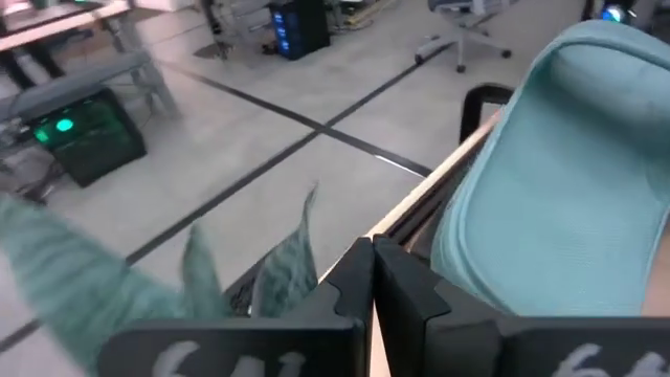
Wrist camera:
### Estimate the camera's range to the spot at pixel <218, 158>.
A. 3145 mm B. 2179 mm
B.

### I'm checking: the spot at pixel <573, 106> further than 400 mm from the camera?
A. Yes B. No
B.

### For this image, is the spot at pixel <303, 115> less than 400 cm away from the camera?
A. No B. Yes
B.

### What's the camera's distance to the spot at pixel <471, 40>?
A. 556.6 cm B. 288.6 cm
B.

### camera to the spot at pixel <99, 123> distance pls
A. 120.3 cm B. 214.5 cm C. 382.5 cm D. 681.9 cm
B.

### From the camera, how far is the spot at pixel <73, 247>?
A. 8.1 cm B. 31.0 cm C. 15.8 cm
C.

